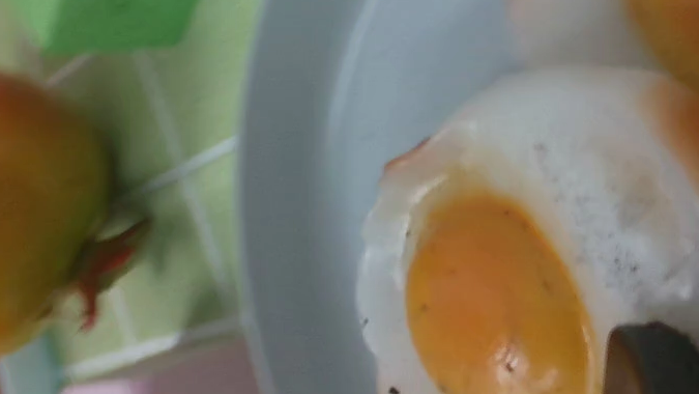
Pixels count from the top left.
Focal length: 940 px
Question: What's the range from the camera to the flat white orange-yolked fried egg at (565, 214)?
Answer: 11.8 centimetres.

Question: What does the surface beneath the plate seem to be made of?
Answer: Green tiles with pale grout

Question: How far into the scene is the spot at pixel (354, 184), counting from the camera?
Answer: 19.4 centimetres.

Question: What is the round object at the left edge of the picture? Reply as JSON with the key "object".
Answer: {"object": "pomegranate"}

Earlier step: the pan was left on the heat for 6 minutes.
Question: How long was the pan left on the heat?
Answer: 6 minutes

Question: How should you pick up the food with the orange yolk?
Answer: Slide under it gently; don't squeeze the yolk

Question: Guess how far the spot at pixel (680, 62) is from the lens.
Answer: 13.5 centimetres.

